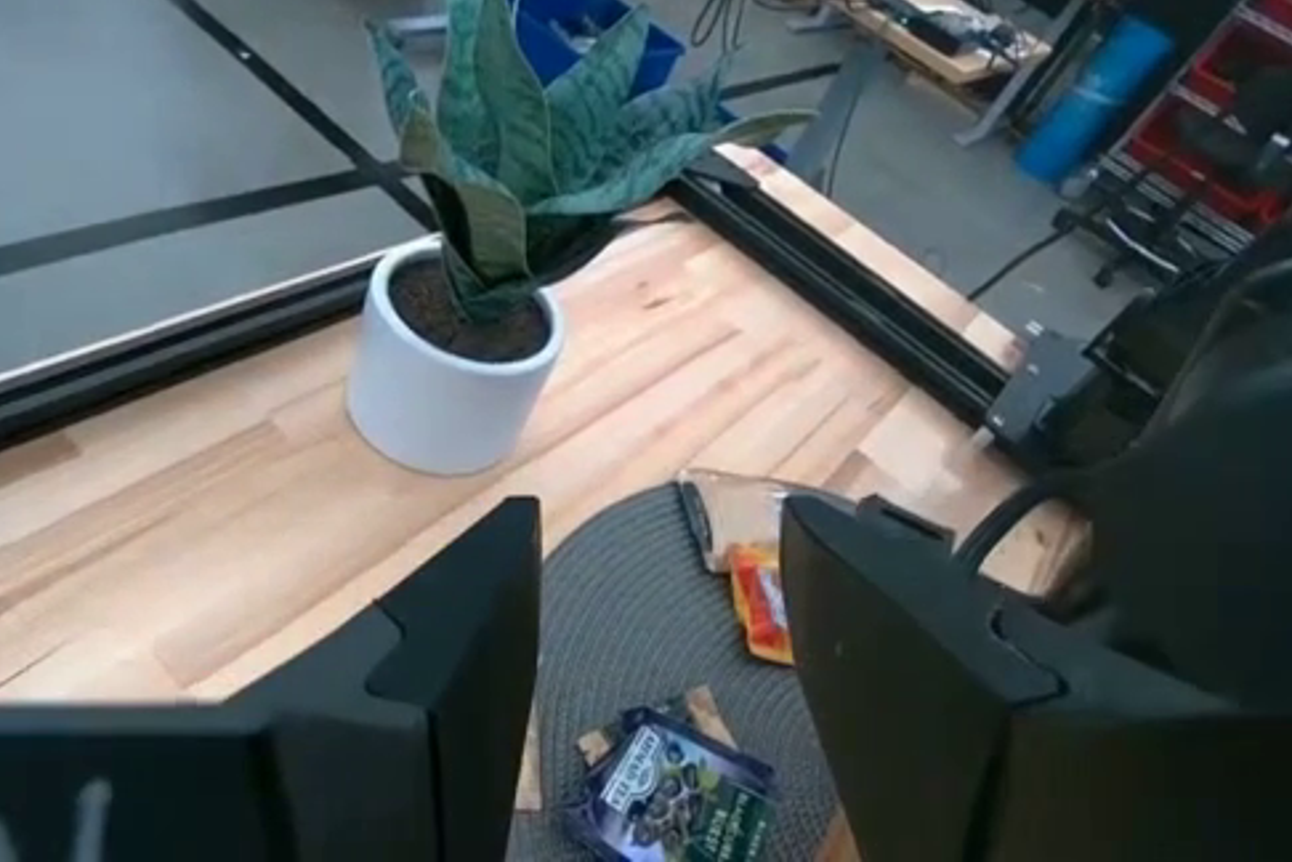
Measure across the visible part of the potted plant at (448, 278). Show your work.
True size ~ 21.6 cm
Endpoints: (354, 425), (609, 29)
Apparent size = sqrt((609 - 354)**2 + (425 - 29)**2) = 471 px
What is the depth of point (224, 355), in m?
0.42
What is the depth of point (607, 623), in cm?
39.5
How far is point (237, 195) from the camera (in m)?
1.86
